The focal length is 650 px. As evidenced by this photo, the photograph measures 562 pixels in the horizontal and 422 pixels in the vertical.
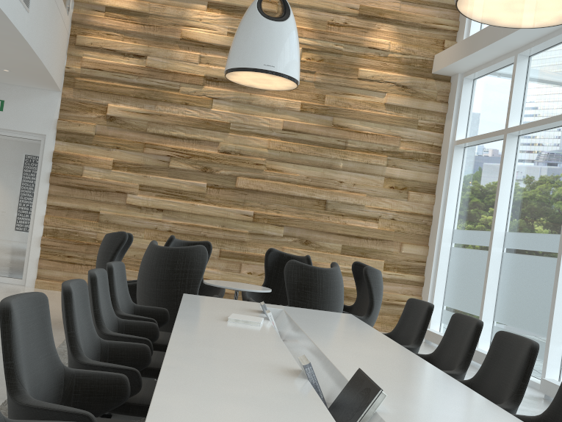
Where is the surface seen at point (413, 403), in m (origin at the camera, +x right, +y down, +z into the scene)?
(0.56, 0.81, 2.72)

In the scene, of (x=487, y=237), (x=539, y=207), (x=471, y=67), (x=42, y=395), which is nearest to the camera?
(x=42, y=395)

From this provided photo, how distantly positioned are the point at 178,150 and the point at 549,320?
234 inches

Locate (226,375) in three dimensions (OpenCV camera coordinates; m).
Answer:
(-0.23, 0.70, 2.76)

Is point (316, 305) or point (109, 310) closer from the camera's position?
point (109, 310)

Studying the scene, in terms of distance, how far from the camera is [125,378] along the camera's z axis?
118 inches

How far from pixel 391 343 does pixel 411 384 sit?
4.12 feet

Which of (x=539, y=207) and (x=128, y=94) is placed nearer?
(x=539, y=207)

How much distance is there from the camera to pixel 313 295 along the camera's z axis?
6.16 metres

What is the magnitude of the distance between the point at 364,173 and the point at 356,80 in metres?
1.51

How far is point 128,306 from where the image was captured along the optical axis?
5.23m

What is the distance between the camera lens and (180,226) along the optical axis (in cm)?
1032

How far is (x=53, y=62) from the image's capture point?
9141 mm

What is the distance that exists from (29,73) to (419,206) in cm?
624

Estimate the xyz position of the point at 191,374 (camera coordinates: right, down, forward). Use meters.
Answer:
(-0.37, 0.68, 2.69)

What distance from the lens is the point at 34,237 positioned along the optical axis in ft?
33.4

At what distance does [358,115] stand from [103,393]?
8.26 meters

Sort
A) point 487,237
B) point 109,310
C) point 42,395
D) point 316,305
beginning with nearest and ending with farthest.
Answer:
point 42,395 < point 109,310 < point 316,305 < point 487,237

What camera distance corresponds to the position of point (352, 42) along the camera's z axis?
10.6 m

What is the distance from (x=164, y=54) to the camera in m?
10.4

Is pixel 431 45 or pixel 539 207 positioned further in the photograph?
pixel 431 45

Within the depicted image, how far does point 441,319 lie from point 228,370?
316 inches

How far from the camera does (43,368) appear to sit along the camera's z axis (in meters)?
2.77
